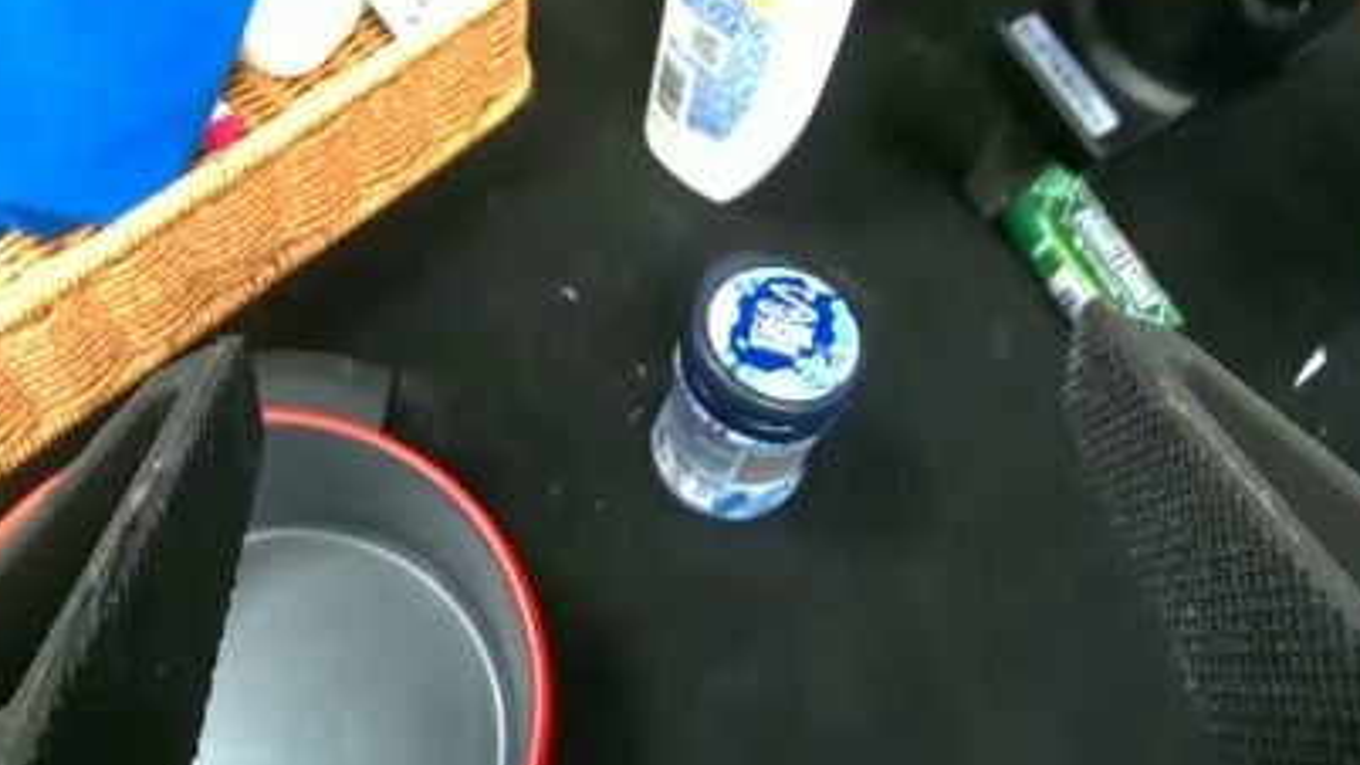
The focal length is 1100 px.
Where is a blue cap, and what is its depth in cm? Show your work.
Position in the image: (773, 346)
Endpoints: (692, 322), (859, 378)
Span in pixels = √((859 - 692)² + (378 - 322)²) = 176 px
Actual span ≈ 4.5 cm
Depth = focal length · actual span / span in pixels = 1100 · 4.5 / 176 = 28.1 cm
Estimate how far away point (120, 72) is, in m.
0.349
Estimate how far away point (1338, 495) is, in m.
0.091
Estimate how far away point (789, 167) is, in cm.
40.8
